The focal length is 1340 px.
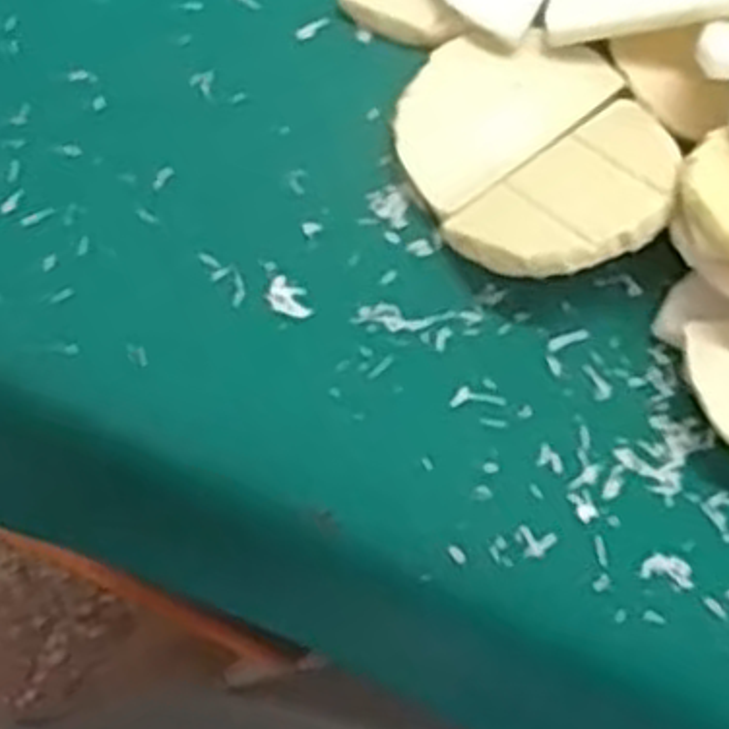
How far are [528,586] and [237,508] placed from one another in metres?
0.077

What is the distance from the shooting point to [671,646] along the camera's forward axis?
332mm

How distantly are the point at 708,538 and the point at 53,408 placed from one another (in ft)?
0.570

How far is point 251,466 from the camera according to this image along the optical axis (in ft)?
1.143

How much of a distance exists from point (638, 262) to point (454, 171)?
0.189 ft

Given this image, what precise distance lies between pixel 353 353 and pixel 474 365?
0.032 m

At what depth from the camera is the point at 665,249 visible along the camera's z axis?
1.218 feet

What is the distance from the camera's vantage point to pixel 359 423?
351 mm

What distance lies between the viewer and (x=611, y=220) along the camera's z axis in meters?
0.355

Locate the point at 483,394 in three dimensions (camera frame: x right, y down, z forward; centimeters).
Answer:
(3.2, 0.8, 35.5)

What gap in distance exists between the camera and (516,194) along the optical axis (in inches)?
14.54

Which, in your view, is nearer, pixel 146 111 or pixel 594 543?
pixel 594 543

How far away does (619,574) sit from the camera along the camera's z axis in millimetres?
335

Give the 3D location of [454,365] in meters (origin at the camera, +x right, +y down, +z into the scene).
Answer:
(0.024, 0.000, 0.358)

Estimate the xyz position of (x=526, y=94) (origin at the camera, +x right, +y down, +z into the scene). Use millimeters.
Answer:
(47, -78, 383)

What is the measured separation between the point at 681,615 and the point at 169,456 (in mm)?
136

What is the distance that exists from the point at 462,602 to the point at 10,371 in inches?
5.23

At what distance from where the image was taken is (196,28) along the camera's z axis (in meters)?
0.395

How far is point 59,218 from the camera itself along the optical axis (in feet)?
1.212

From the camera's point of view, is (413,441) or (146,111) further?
(146,111)
